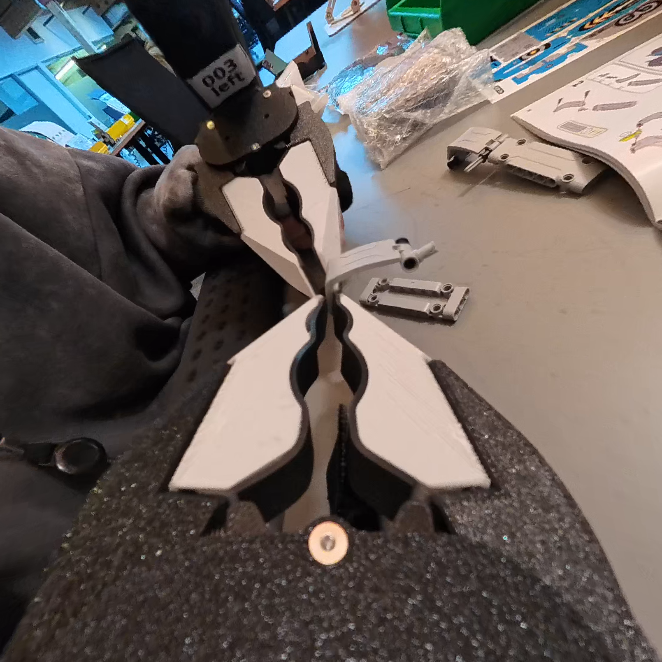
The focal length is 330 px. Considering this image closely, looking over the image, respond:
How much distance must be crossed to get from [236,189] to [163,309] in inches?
8.07

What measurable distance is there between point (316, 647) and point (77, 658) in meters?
0.029

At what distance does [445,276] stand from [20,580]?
316mm

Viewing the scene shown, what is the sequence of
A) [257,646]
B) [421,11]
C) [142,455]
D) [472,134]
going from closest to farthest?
1. [257,646]
2. [142,455]
3. [472,134]
4. [421,11]

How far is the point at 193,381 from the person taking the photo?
0.860 ft

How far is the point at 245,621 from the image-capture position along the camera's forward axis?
4.4cm

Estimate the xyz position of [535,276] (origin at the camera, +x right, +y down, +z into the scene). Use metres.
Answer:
(0.118, -0.031, 0.190)

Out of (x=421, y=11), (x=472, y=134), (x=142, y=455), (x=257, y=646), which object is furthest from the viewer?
(x=421, y=11)

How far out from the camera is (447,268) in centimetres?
22.8

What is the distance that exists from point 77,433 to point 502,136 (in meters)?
0.400

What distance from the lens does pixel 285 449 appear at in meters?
0.070

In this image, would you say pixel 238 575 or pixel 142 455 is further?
pixel 142 455

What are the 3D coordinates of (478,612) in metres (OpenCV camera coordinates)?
(0.020, 0.037, 0.044)

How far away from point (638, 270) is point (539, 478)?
0.161m

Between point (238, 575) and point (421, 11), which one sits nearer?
point (238, 575)

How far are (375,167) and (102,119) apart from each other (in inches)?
245.38

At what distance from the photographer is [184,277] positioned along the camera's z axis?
401mm

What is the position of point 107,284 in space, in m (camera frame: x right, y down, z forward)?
(-0.214, -0.045, 0.318)

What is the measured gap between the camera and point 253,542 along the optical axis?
5.2cm

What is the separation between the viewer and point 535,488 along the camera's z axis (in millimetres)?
63

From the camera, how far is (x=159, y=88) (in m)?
1.152

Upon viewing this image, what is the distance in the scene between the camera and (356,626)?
0.043 m
